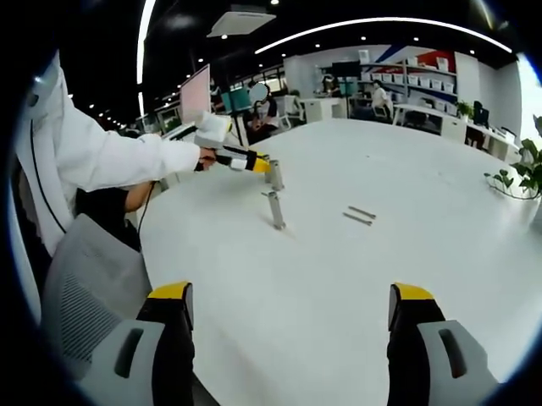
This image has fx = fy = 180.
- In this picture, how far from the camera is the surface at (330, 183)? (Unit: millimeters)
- 371 millimeters
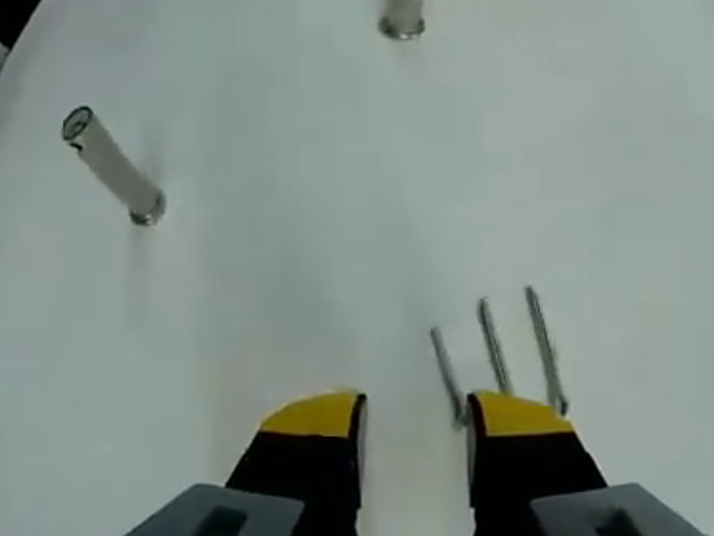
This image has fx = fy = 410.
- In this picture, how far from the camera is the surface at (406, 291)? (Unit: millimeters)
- 152 millimeters
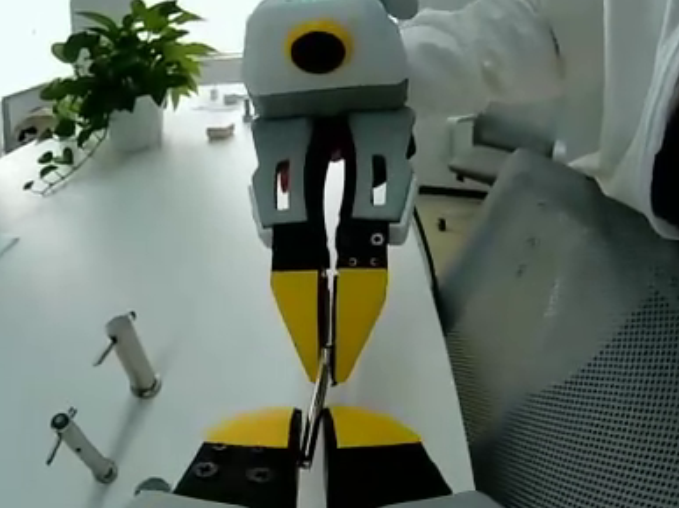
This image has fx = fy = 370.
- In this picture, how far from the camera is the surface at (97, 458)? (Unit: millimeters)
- 161 millimeters
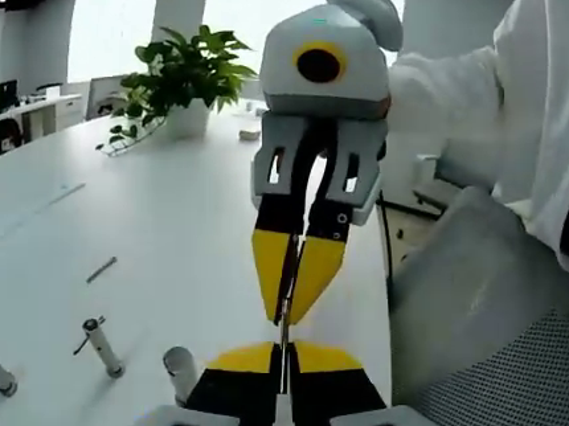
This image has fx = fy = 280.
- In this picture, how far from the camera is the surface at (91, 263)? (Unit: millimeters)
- 286 millimeters
